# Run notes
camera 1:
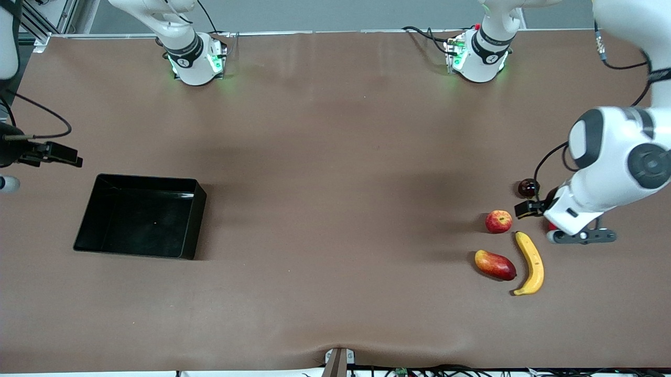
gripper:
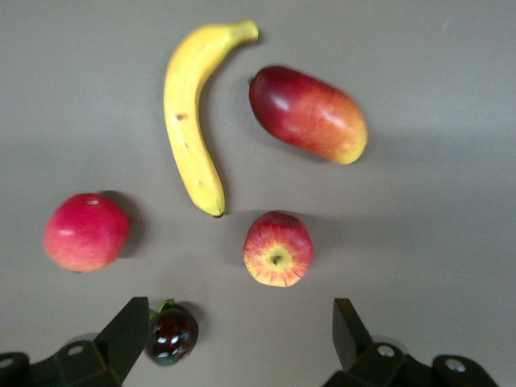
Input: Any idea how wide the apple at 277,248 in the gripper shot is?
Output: My estimate is 65 mm.
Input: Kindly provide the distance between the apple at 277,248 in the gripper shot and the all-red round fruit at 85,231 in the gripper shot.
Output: Best guess: 182 mm.
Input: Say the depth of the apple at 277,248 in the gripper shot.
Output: Roughly 288 mm.
